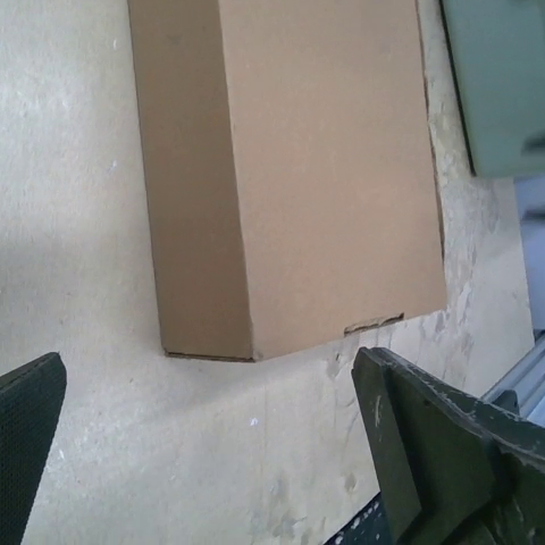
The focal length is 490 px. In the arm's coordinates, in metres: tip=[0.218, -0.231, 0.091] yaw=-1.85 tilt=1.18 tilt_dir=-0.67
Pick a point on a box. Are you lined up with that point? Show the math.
Box: pixel (287, 153)
Spot straight below the gripper: (91, 358)
Error right in the image ≈ 0.051 m
Error up in the image ≈ 0.087 m
Image right, in the arm's axes = (cos(yaw), sin(yaw)) = (cos(-1.85), sin(-1.85)) = (-0.276, -0.961)
Image up, in the arm's axes = (-sin(yaw), cos(yaw)) = (0.961, -0.276)
Move = error right × image right + error up × image up = 0.051 × (-0.276, -0.961) + 0.087 × (0.961, -0.276) = (0.070, -0.073) m
Target = tip + move = (0.218, -0.231) + (0.070, -0.073) = (0.288, -0.304) m
Distance to move = √(0.070² + (-0.073)²) = 0.101 m
Lined up (within 0.02 m)? 0.101 ≥ 0.02, so no
